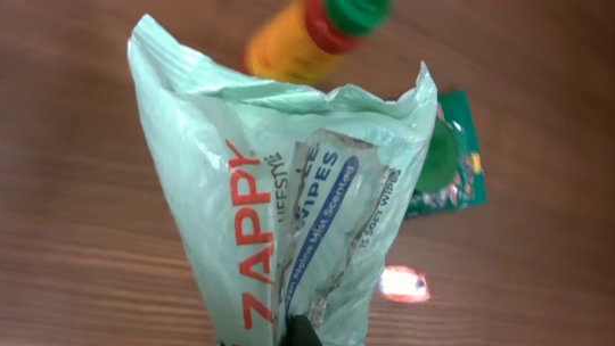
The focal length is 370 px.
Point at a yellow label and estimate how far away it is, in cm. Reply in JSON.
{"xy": [287, 60], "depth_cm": 25.4}
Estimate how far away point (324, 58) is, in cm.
24.0
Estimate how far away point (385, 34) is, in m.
0.40
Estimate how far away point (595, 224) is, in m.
0.56
